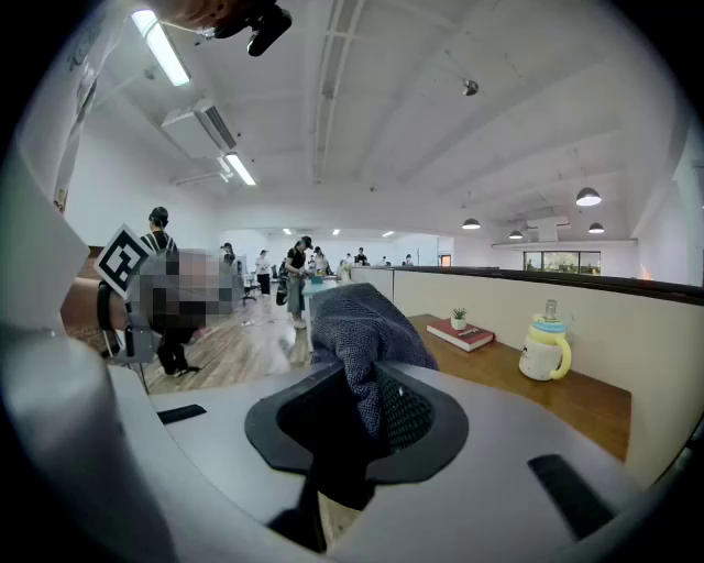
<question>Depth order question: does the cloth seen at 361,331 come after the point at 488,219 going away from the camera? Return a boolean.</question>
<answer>False</answer>
